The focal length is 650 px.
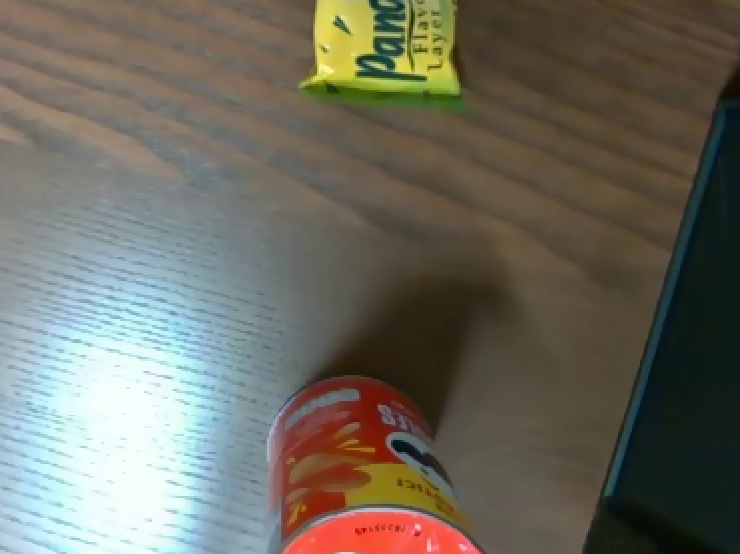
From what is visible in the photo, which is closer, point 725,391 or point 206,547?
point 725,391

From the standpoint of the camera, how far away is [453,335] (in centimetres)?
26.6

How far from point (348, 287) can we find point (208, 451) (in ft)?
0.301

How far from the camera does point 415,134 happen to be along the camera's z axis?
0.811ft

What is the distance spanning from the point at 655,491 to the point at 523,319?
3.20 inches

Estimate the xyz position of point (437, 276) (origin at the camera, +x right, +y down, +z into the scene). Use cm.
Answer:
(2.5, 0.0, 26.0)

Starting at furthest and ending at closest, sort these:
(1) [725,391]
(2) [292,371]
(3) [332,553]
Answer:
(2) [292,371] > (1) [725,391] > (3) [332,553]

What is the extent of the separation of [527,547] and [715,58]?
0.687ft

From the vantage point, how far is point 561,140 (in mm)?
254

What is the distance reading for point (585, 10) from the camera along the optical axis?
24.5cm

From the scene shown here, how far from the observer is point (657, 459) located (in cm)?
26.3

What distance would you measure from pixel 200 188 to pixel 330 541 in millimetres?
137

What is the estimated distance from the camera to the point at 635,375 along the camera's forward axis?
27.9 centimetres

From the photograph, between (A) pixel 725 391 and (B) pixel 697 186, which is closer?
(A) pixel 725 391

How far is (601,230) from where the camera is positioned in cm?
26.4

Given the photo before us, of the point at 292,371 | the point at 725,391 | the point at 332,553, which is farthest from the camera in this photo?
the point at 292,371

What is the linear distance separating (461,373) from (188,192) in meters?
0.131

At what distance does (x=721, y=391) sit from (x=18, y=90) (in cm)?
27.1

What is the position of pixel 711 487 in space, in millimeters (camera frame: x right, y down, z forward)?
(114, 71, 231)

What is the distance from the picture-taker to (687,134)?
25.9 centimetres

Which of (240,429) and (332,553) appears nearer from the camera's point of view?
(332,553)

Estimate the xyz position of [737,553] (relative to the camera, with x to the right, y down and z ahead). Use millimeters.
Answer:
(114, 87, 216)

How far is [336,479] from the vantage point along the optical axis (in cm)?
18.8
